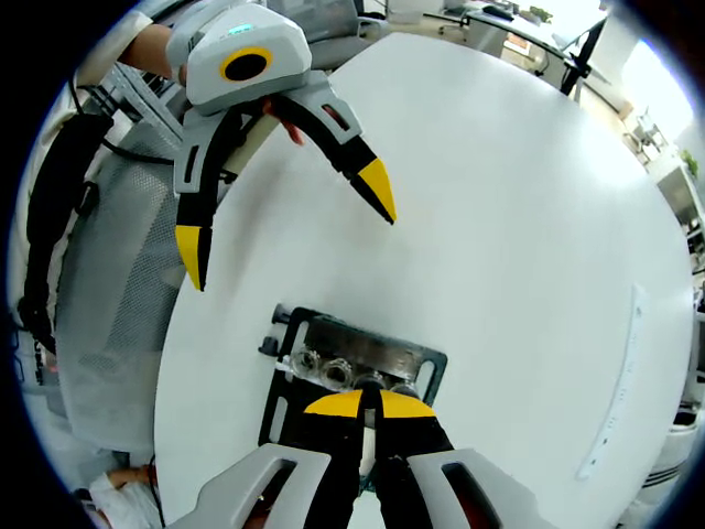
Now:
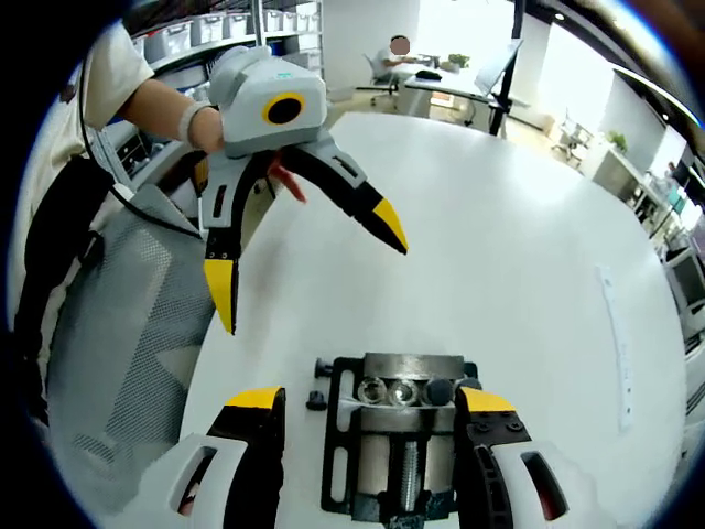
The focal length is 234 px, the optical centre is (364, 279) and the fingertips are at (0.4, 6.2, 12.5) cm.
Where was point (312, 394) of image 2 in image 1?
[265, 339]
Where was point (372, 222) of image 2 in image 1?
[359, 184]
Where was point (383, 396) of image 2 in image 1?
[316, 370]
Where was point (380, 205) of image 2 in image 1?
[369, 167]
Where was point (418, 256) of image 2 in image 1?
[419, 219]
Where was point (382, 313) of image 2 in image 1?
[361, 270]
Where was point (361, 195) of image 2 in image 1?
[349, 153]
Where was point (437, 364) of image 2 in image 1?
[390, 354]
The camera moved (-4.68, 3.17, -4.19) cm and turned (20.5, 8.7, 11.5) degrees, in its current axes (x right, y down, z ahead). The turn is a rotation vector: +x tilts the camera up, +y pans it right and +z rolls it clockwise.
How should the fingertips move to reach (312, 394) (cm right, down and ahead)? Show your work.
Match in image 1: (265, 339)
Lens distortion: small
Corrected for the turn = (265, 339) rotated by (-20.5, -8.7, -11.5) degrees = (222, 484)
Parallax in x = 222 - 312 = -90 px
Pixels from centre = 222 - 364 = -142 px
Depth = (focal length × move right - pixels from centre × move ahead) / parallax = (234 × (-4.68) - (-142) × (-4.19)) / (-90) = (-1095.12 - 594.98) / (-90) = -1690.1 / (-90) = 18.8 cm
Right of the camera ≈ -4.7 cm
Down from the camera ≈ 10.3 cm
From the fingertips = (right, down, depth) - fingertips = (-4.7, 10.3, 18.8) - (0.4, 6.2, 12.5) = (-5.1, 4.1, 6.3) cm
Is that point where the fingertips would close? no
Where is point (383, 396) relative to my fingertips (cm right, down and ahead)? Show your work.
Match in image 1: (316, 370)
Lens distortion: small
Corrected for the turn = (316, 370) rotated by (-20.5, -8.7, -11.5) degrees = (295, 511)
Parallax in y = 511 - 396 = 115 px
Pixels from centre = 511 - 279 = 232 px
Depth = (focal length × move down - pixels from centre × move ahead) / parallax = (234 × 3.17 - 232 × (-4.19)) / 115 = (741.78 - (-972.08)) / 115 = 1713.86 / 115 = 14.9 cm
Right of the camera ≈ 1.4 cm
Down from the camera ≈ 8.2 cm
From the fingertips = (right, down, depth) - fingertips = (1.4, 8.2, 14.9) - (0.4, 6.2, 12.5) = (1.0, 2.0, 2.4) cm
Is that point where the fingertips would close? no
